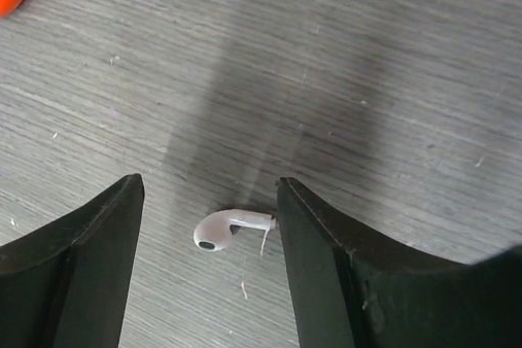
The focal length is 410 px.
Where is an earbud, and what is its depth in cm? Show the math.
Position in the image: (212, 235)
Edges: (194, 240), (261, 214)
Apparent size = √((261 − 194)² + (240 − 214)²) = 72 px
Physical size ≈ 2.9 cm
Depth = focal length × physical size ÷ apparent size = 410 × 2.9 ÷ 72 = 16.5 cm
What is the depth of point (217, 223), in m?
0.163
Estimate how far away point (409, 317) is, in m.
0.053
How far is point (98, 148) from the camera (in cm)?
18.1
